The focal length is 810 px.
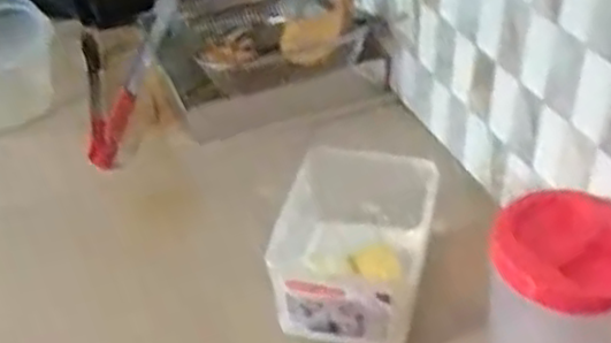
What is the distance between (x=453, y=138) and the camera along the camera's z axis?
35.04 inches

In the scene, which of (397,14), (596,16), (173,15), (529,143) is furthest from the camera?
(173,15)

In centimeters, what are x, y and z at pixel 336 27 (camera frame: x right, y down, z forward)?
(3.6, -16.9, 94.5)

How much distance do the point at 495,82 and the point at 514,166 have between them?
8.4cm

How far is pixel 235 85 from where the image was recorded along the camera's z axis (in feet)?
3.051

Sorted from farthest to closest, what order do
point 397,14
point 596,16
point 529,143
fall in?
point 397,14 → point 529,143 → point 596,16

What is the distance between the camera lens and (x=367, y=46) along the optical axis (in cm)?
94.4

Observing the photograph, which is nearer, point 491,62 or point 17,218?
point 491,62

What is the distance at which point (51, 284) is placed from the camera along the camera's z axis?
1178 millimetres

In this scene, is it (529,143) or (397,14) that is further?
(397,14)

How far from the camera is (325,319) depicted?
26.34 inches

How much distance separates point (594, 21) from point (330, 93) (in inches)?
15.12

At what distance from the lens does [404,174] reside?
0.761 m

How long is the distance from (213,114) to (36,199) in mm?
344

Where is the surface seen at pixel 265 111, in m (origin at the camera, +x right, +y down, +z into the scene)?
(-0.048, -0.071, 0.955)

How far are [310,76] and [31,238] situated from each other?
0.497 meters

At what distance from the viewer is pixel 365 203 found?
0.776 m

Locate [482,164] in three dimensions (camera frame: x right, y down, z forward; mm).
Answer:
(188, -8, 860)

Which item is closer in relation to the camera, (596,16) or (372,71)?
(596,16)

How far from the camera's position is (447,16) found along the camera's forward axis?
841 millimetres

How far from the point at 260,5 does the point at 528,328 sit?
682 millimetres

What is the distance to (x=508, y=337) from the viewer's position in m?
0.651

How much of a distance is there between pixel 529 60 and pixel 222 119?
1.249 feet
